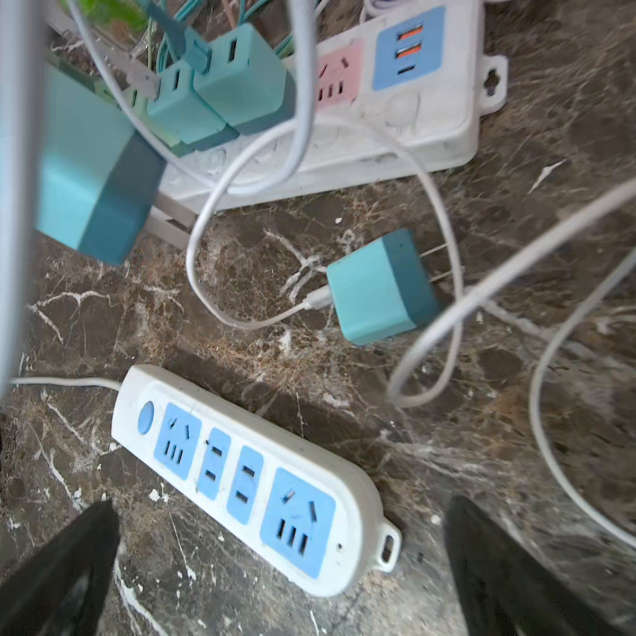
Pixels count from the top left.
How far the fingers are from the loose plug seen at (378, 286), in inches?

around 3.8 inches

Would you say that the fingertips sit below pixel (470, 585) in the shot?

no

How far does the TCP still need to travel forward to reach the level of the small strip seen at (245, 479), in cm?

around 6.8 centimetres

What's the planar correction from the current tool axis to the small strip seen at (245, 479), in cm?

1.9 centimetres to the left, then 6.6 centimetres down

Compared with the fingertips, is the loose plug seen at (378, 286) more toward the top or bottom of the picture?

top

